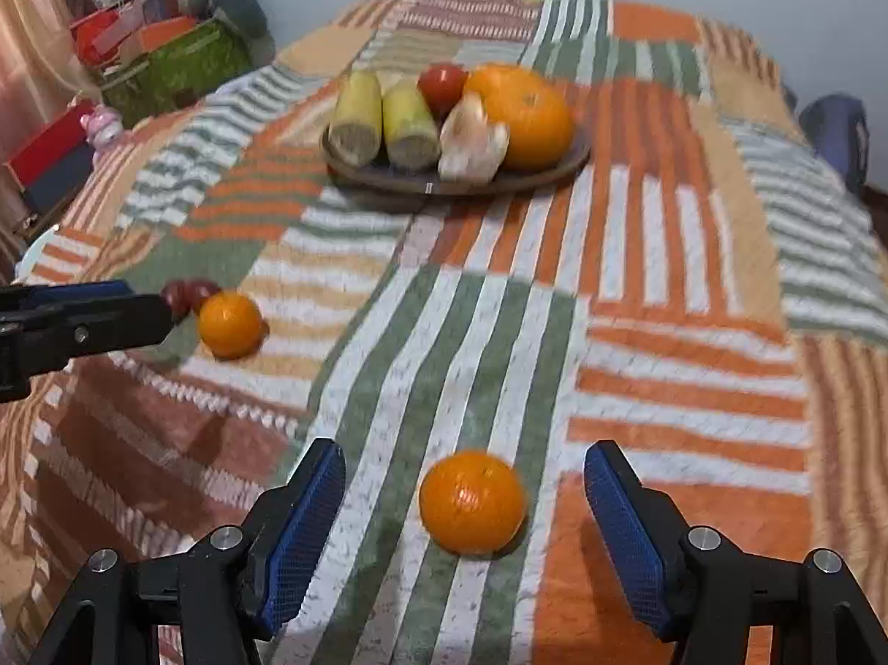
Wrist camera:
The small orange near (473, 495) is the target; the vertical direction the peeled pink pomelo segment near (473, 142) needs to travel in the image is down.
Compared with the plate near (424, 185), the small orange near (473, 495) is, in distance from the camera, closer.
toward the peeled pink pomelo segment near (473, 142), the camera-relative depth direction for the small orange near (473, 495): farther
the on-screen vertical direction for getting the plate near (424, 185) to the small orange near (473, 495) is down
